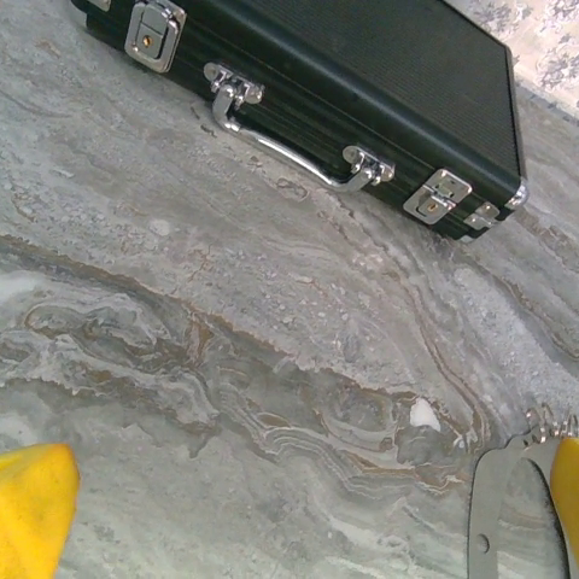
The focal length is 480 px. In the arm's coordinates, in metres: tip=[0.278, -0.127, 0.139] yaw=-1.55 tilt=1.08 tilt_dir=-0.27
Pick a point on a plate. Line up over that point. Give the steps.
Plate: pixel (496, 503)
Spot straight below the gripper: (161, 525)
Error right in the picture ≈ 0.185 m
Error up in the picture ≈ 0.021 m
Picture right, in the arm's axes = (cos(yaw), sin(yaw)) = (cos(-1.55), sin(-1.55)) = (0.021, -1.000)
Picture up, in the arm's axes = (-sin(yaw), cos(yaw)) = (1.000, 0.021)
Move = error right * picture right + error up * picture up = 0.185 * (0.021, -1.000) + 0.021 * (1.000, 0.021) = (0.025, -0.185) m
Goal = tip + move = (0.278, -0.127) + (0.025, -0.185) = (0.303, -0.312) m
Distance to move = sqrt(0.025^2 + (-0.185)^2) = 0.187 m
Lined up before moving (within 0.02 m)? 0.187 >= 0.02, so no
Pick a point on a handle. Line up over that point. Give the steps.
Handle: pixel (287, 151)
Spot straight below the gripper: (161, 525)
Error right in the picture ≈ 0.041 m
Error up in the picture ≈ 0.219 m
Picture right, in the arm's axes = (cos(yaw), sin(yaw)) = (cos(-1.55), sin(-1.55)) = (0.021, -1.000)
Picture up, in the arm's axes = (-sin(yaw), cos(yaw)) = (1.000, 0.021)
Move = error right * picture right + error up * picture up = 0.041 * (0.021, -1.000) + 0.219 * (1.000, 0.021) = (0.220, -0.036) m
Goal = tip + move = (0.278, -0.127) + (0.220, -0.036) = (0.498, -0.163) m
Distance to move = sqrt(0.220^2 + (-0.036)^2) = 0.223 m
Lined up before moving (within 0.02 m)? 0.223 >= 0.02, so no
